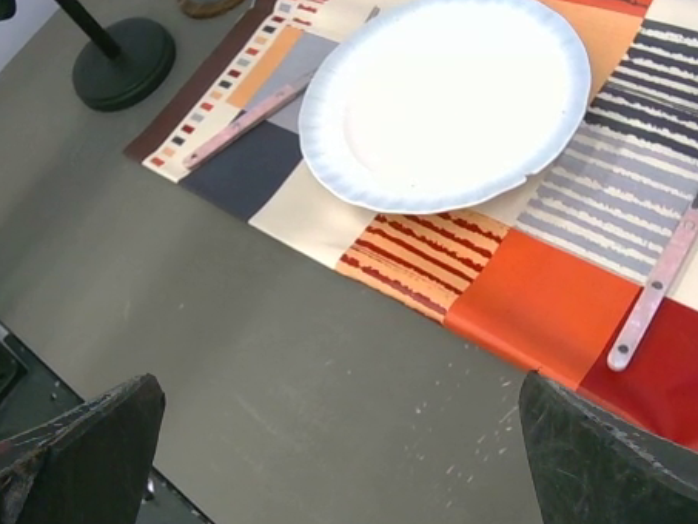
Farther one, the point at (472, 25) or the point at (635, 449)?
The point at (472, 25).
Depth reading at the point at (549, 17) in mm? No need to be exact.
443 mm.
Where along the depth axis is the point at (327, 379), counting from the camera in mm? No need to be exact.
405 mm.
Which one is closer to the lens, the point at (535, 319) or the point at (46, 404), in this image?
The point at (535, 319).
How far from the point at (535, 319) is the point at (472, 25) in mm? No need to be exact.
241 mm.
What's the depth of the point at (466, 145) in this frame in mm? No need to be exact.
440 mm.
